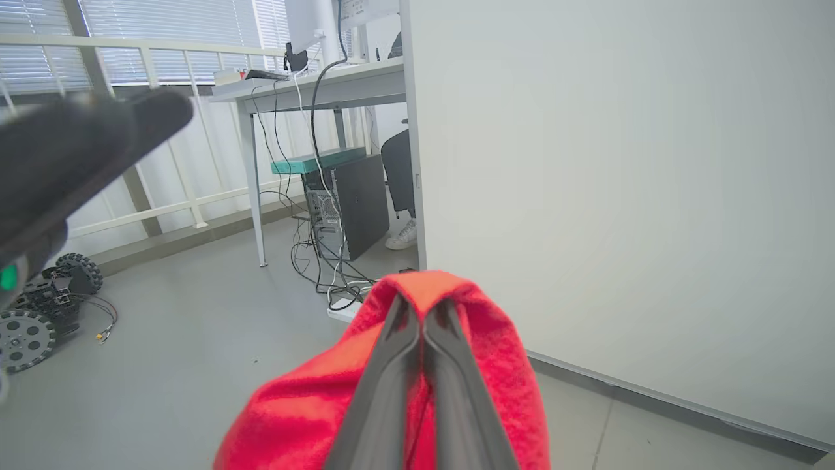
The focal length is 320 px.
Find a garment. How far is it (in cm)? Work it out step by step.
Pixel: (395, 152)
Edges: (394, 136), (400, 210)
Size in the image = sqrt((400 - 394)**2 + (210 - 136)**2) = 74 px
Actual size ~ 35.9 cm
Distance from the camera = focal length * actual size / size in the image = 320 * 35.9 / 74 = 155.2 cm
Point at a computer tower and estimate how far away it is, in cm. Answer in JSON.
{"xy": [355, 178], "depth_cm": 159.1}
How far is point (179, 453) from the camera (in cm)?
70.1
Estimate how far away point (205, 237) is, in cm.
209.4
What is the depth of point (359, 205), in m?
1.65
